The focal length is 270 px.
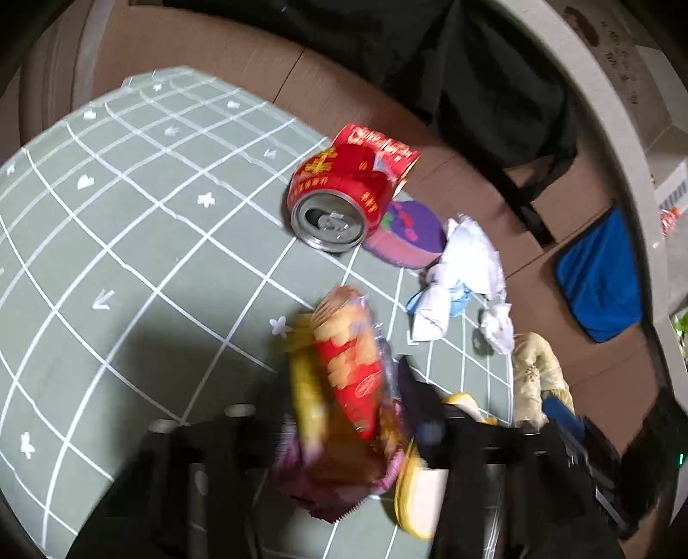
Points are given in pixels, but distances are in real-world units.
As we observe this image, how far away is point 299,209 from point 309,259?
0.122ft

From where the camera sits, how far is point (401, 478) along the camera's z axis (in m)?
0.139

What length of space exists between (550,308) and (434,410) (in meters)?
0.477

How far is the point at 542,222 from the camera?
296 millimetres

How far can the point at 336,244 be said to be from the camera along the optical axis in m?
0.191

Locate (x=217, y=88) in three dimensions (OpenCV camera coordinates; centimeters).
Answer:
(-16.3, -26.0, 23.5)

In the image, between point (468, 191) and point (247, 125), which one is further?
point (468, 191)

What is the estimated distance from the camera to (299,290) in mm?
171

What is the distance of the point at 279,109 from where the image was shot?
0.276 meters

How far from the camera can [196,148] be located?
0.582 ft

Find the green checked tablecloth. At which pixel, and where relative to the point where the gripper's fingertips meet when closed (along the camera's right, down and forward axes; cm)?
(128,257), offset (-12.4, -5.4, -1.7)

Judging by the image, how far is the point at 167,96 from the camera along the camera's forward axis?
18.4cm

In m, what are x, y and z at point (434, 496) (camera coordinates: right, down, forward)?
(0.067, 0.154, 0.145)

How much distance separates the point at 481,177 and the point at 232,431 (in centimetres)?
35.5

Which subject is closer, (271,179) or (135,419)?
(135,419)

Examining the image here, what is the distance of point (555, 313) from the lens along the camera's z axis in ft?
1.296

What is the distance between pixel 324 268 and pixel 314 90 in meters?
0.240
